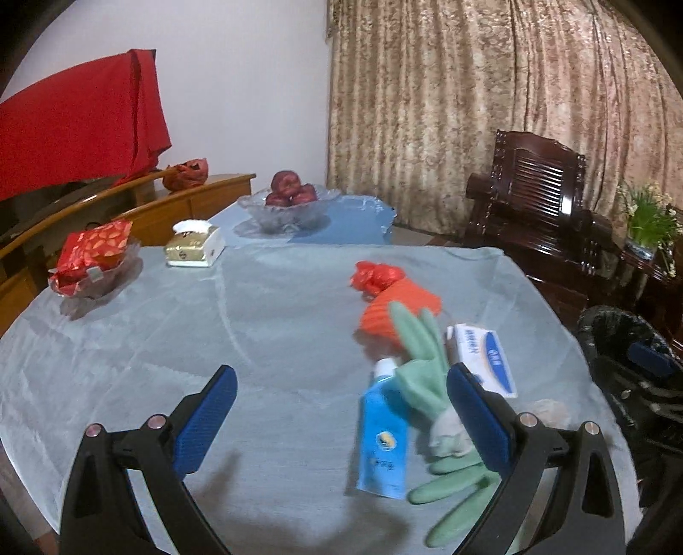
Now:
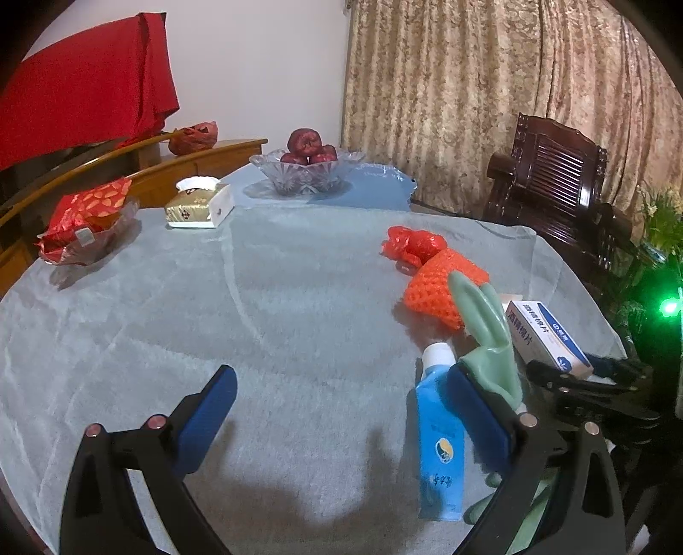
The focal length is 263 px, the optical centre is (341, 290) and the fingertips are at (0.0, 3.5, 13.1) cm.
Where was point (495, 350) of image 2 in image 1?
[424, 362]
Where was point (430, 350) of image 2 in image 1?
[379, 364]
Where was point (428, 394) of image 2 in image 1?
[374, 398]
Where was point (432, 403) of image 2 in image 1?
[377, 405]
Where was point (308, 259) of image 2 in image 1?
[287, 294]
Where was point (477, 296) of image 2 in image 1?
[410, 320]
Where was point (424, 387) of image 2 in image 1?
[371, 393]
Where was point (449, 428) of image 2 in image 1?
[392, 424]
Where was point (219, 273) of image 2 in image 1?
[214, 308]
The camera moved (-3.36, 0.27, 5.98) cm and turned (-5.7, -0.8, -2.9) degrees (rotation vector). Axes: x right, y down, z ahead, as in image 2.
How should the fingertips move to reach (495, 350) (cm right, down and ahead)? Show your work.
Match in image 1: (424, 362)
Lens distortion: too large to triangulate
Depth by eye ≈ 15.2 cm
Right of the camera ≈ 10.3 cm
Down from the camera ≈ 4.0 cm
Offset = (right, down, depth) - fingertips = (10.3, 4.0, 15.2) - (0.0, 3.5, 13.1) = (10.3, 0.5, 2.1) cm
Between the fingers? no
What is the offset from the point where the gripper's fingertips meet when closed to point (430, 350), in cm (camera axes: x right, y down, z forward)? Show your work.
Match in image 1: (379, 364)
Lens distortion: too large to triangulate
Depth by eye ≈ 19.2 cm
Right of the camera ≈ 6.9 cm
Down from the camera ≈ 4.7 cm
Offset = (right, down, depth) - fingertips = (6.9, 4.7, 19.2) - (0.0, 3.5, 13.1) = (6.9, 1.2, 6.1) cm
Between the fingers? no
